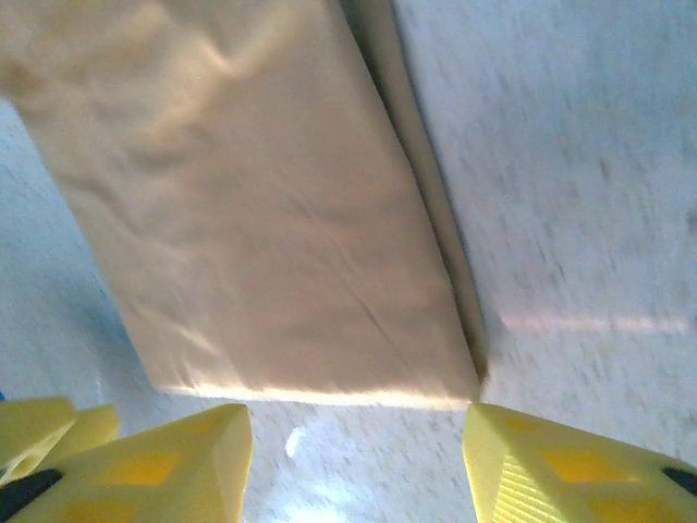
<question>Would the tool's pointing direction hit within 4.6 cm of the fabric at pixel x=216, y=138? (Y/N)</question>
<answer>N</answer>
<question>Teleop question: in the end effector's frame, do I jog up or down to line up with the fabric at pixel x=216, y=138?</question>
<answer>up</answer>
